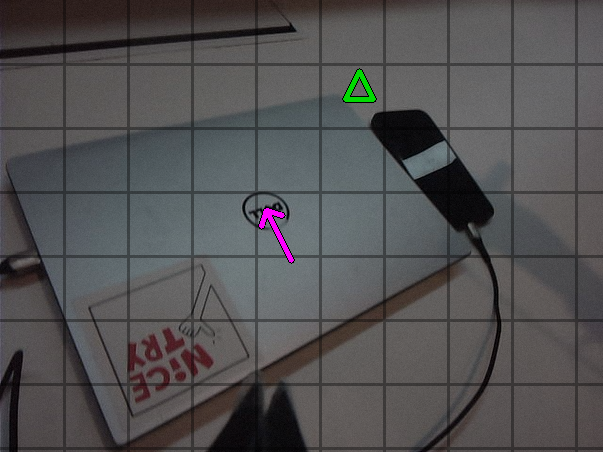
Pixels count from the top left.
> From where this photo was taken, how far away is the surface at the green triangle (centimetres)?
Somewhere near 53.8 cm.
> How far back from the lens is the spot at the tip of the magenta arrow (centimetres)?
Looks like 36.0 cm.
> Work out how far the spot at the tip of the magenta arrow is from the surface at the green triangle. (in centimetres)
roughly 26.2 cm
